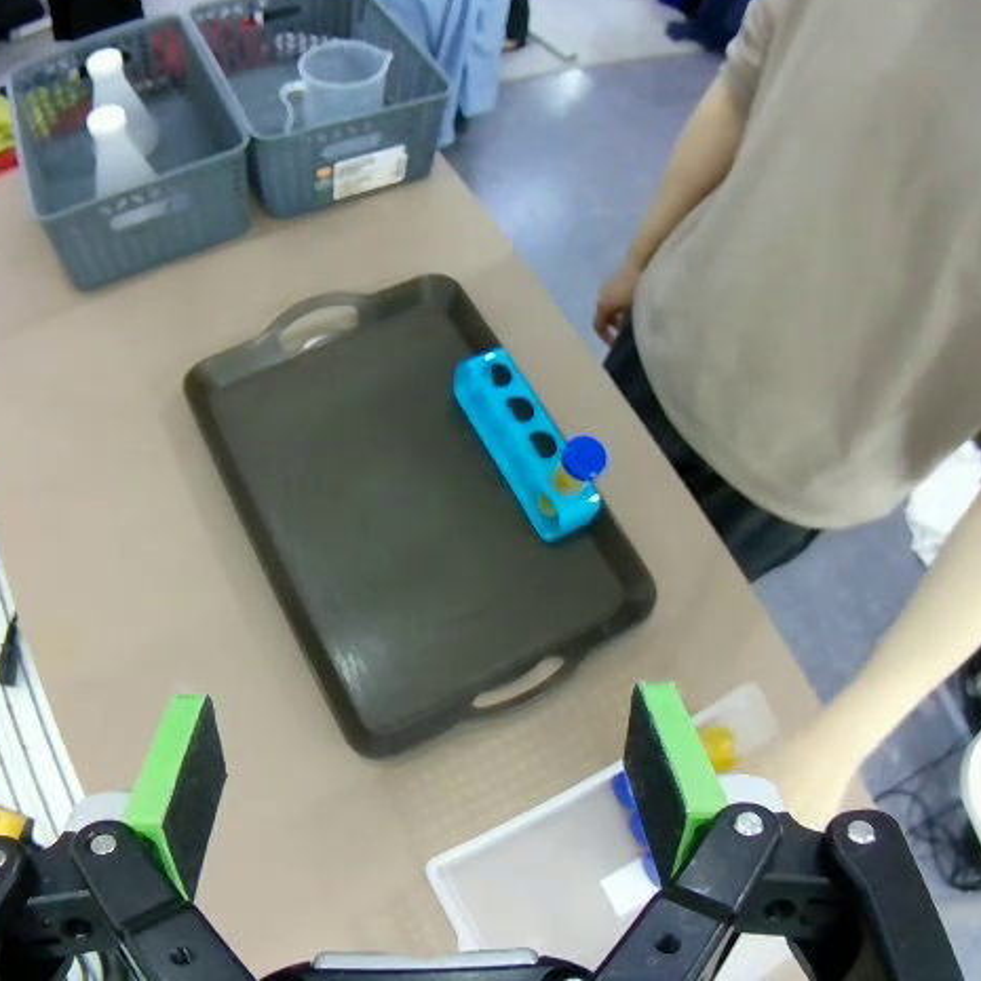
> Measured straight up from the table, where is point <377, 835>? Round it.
About 0 in.
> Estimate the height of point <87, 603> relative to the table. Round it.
About 0 in.
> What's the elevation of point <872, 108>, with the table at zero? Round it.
About 15 in.
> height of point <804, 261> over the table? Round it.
About 9 in.
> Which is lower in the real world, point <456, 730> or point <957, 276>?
Point <456, 730>.
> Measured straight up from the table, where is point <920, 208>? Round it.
About 14 in.
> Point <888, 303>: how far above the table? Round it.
About 11 in.
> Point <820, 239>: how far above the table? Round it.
About 10 in.
